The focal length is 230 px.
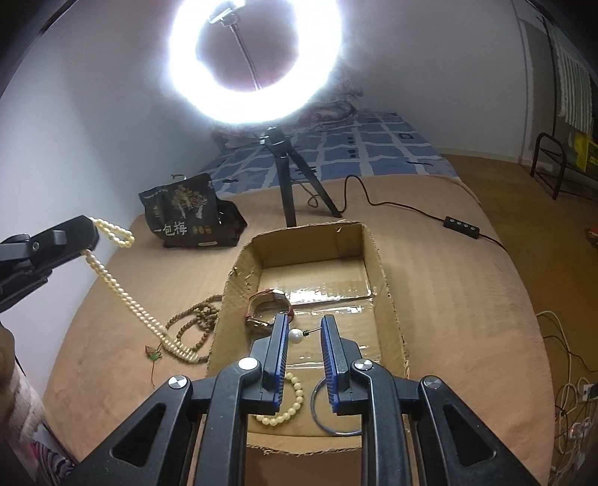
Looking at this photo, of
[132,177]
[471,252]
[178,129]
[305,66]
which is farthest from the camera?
[178,129]

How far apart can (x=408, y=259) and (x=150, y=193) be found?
1.697 ft

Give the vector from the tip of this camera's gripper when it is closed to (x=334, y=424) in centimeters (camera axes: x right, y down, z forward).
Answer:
(3.1, 12.1, 4.8)

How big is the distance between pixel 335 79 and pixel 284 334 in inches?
41.74

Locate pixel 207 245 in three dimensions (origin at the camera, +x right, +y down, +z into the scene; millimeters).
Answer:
(-189, -28, 436)

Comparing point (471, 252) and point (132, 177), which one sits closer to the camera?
point (471, 252)

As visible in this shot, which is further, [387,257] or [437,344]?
[387,257]

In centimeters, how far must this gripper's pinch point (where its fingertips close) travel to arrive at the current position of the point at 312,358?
13.0

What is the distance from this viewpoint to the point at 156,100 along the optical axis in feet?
2.073

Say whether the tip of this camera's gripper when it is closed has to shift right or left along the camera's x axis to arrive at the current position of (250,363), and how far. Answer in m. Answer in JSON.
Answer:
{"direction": "left", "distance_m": 0.019}

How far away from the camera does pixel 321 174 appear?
60.1 cm

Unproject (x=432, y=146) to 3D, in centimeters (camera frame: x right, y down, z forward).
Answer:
(47.6, -41.1, 65.9)

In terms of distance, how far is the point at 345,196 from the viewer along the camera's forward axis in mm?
468

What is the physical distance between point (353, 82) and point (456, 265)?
0.940 meters

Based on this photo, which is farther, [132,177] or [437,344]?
[132,177]

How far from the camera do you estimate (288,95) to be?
0.247 metres

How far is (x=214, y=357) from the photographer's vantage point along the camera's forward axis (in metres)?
0.201

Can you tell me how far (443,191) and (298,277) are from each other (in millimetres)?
375

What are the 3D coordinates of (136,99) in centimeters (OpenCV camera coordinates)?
(-62.1, -60.4, 53.4)

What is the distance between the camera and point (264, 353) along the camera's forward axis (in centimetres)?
8.5

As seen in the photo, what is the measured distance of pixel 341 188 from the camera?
49.9cm

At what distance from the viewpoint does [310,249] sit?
1.087 ft

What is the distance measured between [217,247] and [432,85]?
1602 mm

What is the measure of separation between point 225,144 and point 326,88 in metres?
0.606

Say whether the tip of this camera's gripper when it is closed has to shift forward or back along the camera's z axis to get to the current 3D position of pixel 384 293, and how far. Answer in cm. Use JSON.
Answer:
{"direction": "forward", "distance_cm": 9.5}

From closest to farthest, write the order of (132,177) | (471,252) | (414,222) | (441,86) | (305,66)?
1. (305,66)
2. (471,252)
3. (414,222)
4. (132,177)
5. (441,86)

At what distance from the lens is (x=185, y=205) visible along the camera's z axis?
0.398 metres
